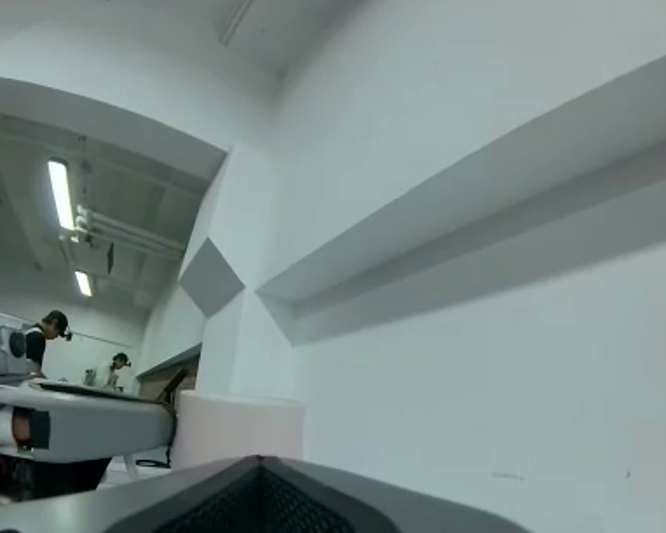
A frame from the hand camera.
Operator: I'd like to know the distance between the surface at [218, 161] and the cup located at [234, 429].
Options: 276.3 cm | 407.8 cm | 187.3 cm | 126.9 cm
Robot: 126.9 cm
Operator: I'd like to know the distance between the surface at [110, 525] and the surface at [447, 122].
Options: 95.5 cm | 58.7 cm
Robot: 58.7 cm
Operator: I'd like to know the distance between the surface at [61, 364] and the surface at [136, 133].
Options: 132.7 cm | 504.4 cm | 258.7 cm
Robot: 504.4 cm
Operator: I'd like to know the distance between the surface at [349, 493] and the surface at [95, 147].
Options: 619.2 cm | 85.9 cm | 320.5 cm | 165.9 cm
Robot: 320.5 cm
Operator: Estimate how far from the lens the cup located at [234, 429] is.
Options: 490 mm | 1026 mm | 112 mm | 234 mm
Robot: 112 mm
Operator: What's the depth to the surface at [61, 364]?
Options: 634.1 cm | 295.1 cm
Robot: 295.1 cm
